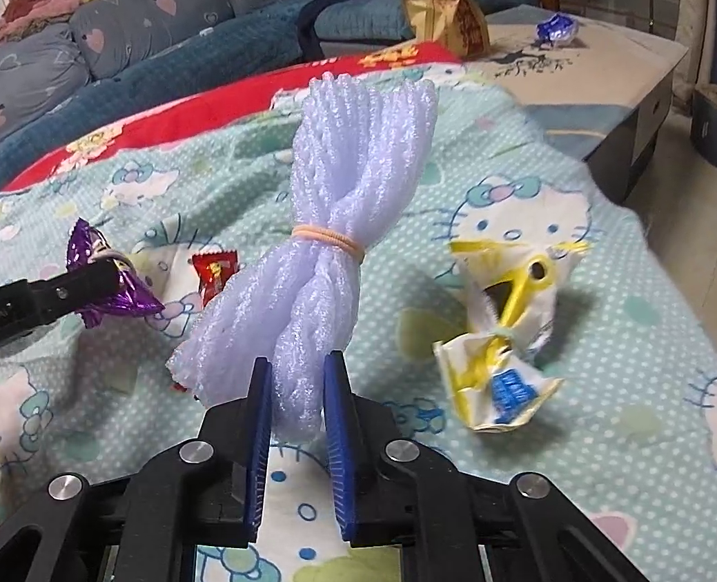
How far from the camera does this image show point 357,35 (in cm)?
160.9

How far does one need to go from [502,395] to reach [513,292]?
4.9cm

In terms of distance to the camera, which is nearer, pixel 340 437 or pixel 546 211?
pixel 340 437

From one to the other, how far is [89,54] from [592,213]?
260.0 cm

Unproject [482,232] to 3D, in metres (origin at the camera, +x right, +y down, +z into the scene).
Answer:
(0.077, -0.035, 0.254)

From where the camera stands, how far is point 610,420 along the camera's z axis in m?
0.157

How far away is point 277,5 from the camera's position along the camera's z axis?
2069mm

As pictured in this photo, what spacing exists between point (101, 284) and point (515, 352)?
194mm

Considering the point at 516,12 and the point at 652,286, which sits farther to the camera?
the point at 516,12

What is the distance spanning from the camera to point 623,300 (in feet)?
0.642

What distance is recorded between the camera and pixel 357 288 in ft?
0.462

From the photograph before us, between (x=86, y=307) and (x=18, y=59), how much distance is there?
2528 mm

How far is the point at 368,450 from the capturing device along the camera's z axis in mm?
85

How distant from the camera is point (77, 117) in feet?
4.825

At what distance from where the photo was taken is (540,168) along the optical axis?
274 millimetres

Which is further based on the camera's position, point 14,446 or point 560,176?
point 560,176

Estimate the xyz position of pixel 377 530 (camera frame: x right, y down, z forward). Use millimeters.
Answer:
(5, 44, 70)
